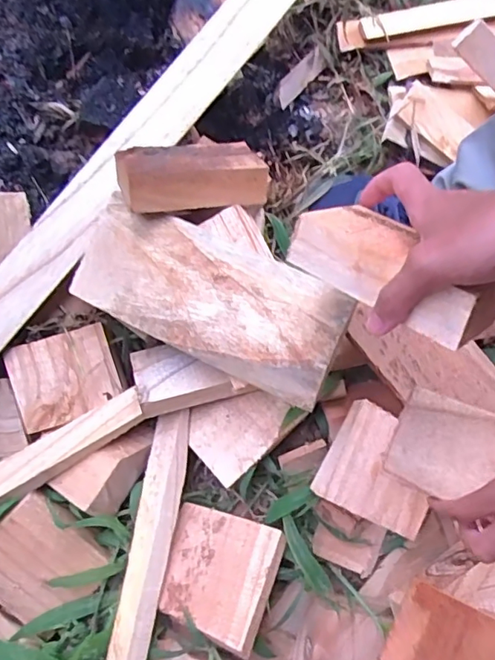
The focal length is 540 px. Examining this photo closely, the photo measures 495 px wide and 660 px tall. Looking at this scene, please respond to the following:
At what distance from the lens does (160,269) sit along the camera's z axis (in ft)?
1.75

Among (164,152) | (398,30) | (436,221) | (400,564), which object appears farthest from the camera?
(398,30)

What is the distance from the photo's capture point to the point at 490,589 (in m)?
0.55

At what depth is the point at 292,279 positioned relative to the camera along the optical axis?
0.50 metres

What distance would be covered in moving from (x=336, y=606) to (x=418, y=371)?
263 mm

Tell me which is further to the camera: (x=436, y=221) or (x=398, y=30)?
(x=398, y=30)

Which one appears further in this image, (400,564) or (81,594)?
(400,564)

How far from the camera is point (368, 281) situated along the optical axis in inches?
14.51

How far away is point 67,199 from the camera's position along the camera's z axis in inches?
22.73

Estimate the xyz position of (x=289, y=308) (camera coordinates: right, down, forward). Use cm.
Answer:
(3.9, -1.9, 49.7)

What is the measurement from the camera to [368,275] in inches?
14.43

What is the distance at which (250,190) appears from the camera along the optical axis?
1.773 ft

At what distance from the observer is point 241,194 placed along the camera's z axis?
1.774ft

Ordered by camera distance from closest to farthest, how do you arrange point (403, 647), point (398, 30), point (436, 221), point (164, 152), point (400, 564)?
1. point (436, 221)
2. point (403, 647)
3. point (164, 152)
4. point (400, 564)
5. point (398, 30)

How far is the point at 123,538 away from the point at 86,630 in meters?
0.09

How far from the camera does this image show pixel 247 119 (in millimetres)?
697

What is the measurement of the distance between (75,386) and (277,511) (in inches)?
10.07

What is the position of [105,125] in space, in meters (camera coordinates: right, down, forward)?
(-0.153, -0.221, 0.589)

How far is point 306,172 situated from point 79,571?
20.75 inches

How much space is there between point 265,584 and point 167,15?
65.4cm

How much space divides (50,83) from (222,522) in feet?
1.78

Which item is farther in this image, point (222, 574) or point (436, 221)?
point (222, 574)

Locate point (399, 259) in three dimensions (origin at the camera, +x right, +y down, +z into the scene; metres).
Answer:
(0.100, -0.046, 0.353)
